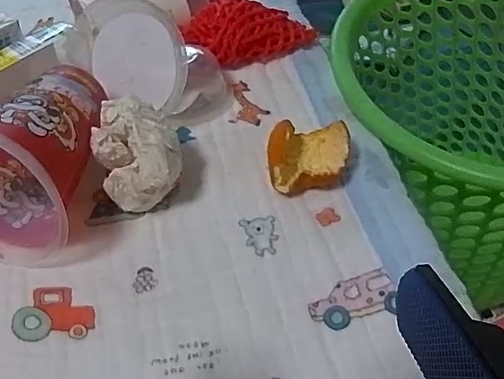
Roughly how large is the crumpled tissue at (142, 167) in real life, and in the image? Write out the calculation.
Actual size ≈ 6.4 cm
Edges: (121, 98), (155, 208)
Size in pixels = √((155 − 121)² + (208 − 98)²) = 115 px
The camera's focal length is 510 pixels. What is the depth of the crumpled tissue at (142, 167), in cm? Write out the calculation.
Depth = focal length × actual size ÷ size in pixels = 510 × 6.4 ÷ 115 = 28.4 cm
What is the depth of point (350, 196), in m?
0.28
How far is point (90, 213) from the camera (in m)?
0.29
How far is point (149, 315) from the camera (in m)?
0.24
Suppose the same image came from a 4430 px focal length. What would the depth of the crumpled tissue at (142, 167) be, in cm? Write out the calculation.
Depth = focal length × actual size ÷ size in pixels = 4430 × 6.4 ÷ 115 = 246.5 cm
